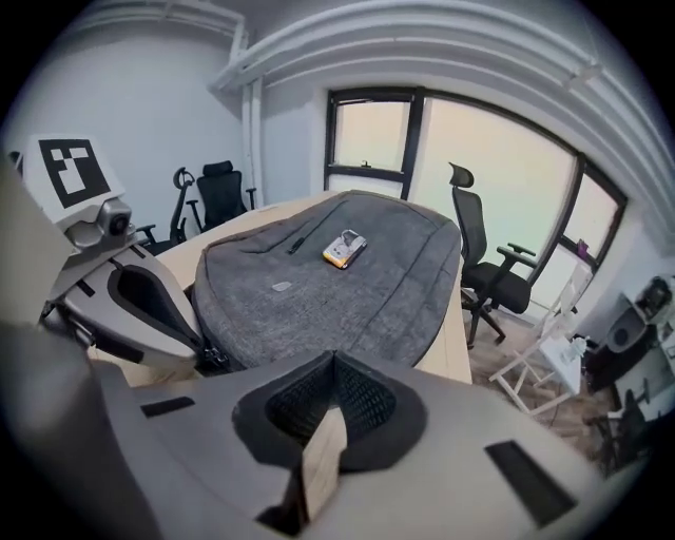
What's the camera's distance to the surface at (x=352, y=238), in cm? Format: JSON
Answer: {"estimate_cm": 24.6}
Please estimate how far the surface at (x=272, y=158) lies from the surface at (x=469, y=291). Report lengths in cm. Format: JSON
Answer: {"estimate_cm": 238.1}
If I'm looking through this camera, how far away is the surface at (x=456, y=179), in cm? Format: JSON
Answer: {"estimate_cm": 86.0}
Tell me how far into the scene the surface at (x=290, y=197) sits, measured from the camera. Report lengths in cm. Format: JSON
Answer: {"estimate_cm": 168.3}
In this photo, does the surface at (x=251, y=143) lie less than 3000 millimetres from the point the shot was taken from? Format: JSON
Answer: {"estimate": true}
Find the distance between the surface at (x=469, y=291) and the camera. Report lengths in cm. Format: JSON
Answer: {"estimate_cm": 110.9}
